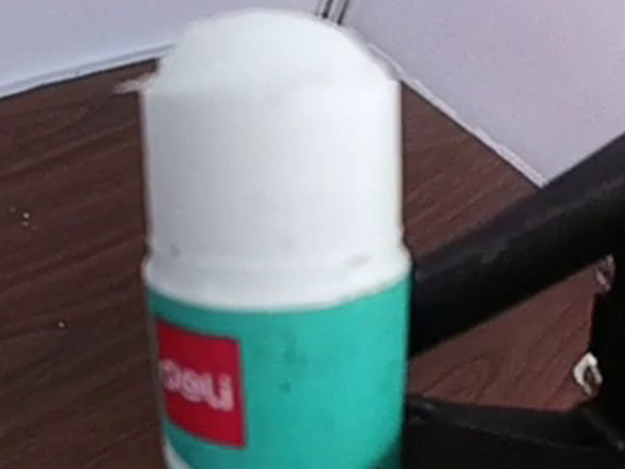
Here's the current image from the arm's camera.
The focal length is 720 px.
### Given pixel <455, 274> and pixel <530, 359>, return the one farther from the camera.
pixel <530, 359>

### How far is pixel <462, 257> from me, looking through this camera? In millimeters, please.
94

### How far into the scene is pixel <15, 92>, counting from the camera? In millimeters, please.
579

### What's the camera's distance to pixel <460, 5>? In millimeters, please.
777

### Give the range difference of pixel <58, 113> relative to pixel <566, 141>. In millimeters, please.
-173

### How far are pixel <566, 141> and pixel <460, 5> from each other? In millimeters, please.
194

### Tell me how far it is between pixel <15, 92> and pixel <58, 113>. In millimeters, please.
49

